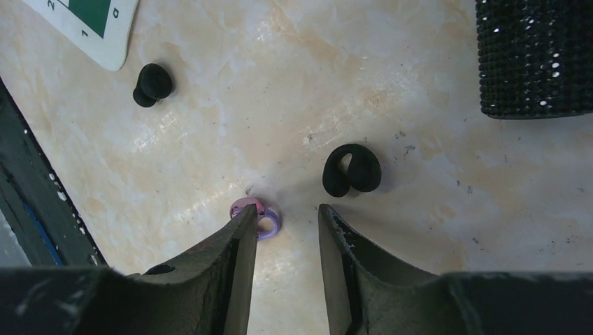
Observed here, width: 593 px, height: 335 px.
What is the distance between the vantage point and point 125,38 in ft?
0.58

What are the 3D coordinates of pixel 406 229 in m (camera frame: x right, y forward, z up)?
(0.050, 0.136, -0.027)

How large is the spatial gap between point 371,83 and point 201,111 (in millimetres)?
96

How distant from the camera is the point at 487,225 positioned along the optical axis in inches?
4.77

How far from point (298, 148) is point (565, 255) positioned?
0.376 ft

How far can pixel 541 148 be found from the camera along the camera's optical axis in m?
0.11

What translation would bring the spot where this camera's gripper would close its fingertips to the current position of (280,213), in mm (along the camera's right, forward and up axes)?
(-5, 15, -4)

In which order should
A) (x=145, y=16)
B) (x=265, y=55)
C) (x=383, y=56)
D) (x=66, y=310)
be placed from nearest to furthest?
(x=66, y=310) → (x=383, y=56) → (x=265, y=55) → (x=145, y=16)

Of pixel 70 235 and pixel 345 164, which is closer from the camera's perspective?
pixel 345 164

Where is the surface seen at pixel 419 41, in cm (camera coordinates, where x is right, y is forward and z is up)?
(4.7, 11.5, 4.9)

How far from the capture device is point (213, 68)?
0.520ft

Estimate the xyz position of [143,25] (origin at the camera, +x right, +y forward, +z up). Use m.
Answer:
(-0.088, 0.172, 0.083)

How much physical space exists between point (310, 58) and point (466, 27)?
6.1 centimetres

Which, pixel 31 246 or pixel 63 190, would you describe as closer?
pixel 63 190

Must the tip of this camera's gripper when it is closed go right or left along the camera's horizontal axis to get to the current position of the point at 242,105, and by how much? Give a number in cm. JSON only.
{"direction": "left", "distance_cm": 2.4}

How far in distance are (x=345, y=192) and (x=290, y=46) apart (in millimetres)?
71

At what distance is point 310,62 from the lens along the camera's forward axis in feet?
0.44

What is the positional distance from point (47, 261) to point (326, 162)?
1.040 feet

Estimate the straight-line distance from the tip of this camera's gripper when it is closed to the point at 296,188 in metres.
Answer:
0.01

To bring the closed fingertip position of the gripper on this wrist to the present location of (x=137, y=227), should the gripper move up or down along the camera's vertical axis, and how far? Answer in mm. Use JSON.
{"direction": "down", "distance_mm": 23}

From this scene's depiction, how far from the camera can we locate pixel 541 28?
75 millimetres

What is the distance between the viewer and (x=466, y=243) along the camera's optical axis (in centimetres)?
12.6

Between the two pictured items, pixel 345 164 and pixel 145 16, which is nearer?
pixel 345 164

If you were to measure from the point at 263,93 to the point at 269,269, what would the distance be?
0.10 meters

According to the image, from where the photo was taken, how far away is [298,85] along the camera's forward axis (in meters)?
0.14

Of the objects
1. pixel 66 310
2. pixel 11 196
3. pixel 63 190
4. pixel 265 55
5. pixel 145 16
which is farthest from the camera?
pixel 11 196

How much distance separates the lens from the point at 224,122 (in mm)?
165
